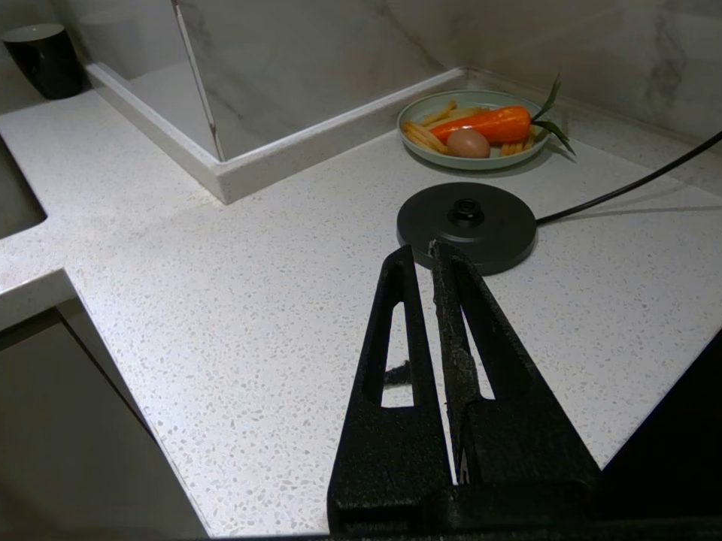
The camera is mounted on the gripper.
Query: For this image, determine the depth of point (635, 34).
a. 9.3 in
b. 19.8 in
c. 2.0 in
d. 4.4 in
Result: b. 19.8 in
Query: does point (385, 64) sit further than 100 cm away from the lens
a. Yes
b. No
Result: b. No
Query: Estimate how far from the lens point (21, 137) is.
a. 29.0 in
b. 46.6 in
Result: a. 29.0 in
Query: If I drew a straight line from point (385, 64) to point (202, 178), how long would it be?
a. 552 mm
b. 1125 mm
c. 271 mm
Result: c. 271 mm
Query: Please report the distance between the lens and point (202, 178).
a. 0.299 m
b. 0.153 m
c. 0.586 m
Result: c. 0.586 m
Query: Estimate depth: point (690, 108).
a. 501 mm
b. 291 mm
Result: a. 501 mm
